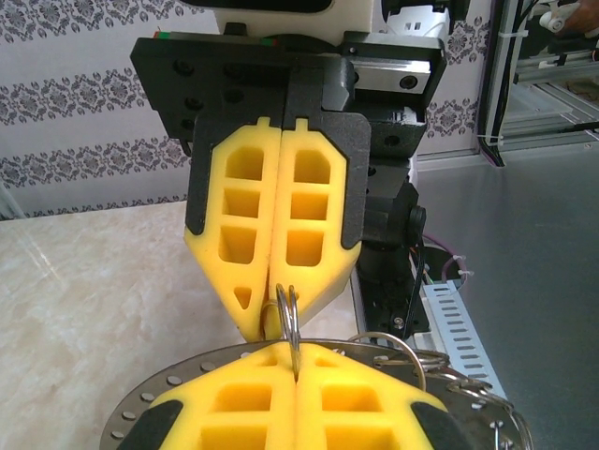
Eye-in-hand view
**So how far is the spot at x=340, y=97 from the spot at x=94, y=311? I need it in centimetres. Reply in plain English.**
Around 52.3 centimeters.

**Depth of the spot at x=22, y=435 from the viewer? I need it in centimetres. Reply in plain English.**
Close to 38.5 centimeters.

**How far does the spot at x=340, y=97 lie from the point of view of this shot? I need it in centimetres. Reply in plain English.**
Depth: 11.2 centimeters.

